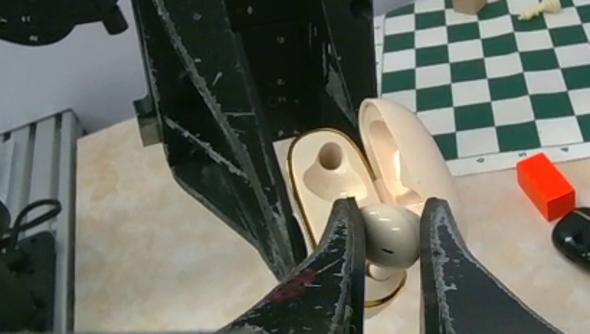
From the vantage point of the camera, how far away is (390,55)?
688 millimetres

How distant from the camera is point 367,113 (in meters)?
0.180

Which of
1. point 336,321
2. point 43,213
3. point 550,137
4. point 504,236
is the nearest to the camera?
point 336,321

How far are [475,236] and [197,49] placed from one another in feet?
1.152

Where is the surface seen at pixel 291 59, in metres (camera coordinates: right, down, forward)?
(-0.001, -0.038, 0.224)

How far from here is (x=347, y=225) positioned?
0.124m

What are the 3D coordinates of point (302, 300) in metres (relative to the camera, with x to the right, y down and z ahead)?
(0.002, 0.019, 0.090)

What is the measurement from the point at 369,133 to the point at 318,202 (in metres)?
0.025

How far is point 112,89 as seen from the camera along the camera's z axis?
2.629 ft

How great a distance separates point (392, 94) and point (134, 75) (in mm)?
334

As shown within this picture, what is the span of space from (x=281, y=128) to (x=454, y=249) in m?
0.136

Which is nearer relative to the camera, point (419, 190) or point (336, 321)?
point (336, 321)

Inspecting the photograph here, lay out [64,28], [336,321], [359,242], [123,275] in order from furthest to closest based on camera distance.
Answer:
1. [123,275]
2. [64,28]
3. [359,242]
4. [336,321]

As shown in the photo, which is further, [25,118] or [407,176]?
[25,118]

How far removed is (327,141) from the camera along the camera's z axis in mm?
180

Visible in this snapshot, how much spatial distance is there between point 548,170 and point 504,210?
0.161ft

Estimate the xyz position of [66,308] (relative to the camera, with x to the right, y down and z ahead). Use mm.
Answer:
(-183, 115, 564)

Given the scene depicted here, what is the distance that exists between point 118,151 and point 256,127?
1.818ft

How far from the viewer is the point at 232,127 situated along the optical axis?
184 mm

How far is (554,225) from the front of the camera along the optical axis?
17.33 inches

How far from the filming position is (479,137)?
1.813 feet

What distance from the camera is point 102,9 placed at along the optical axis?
0.288 m

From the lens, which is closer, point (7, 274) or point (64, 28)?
point (64, 28)
